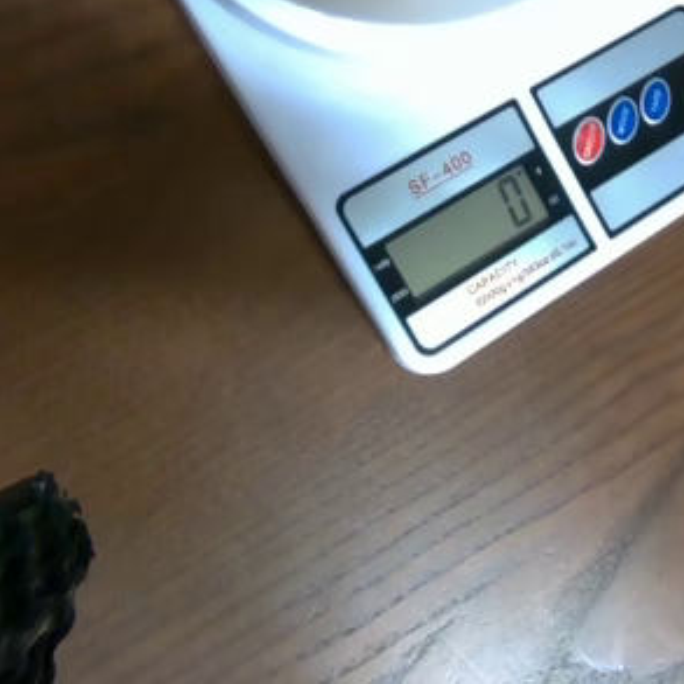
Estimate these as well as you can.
Question: What's the physical length of the display at (500, 208)?
Answer: 5.0 cm

Question: Tell me if the display at (500, 208) is wider than 0.7 cm. Return a boolean.
Answer: true

Question: What is the true 3D distance from the scale at (496, 143) to the display at (500, 208)?
Answer: 2.0 cm

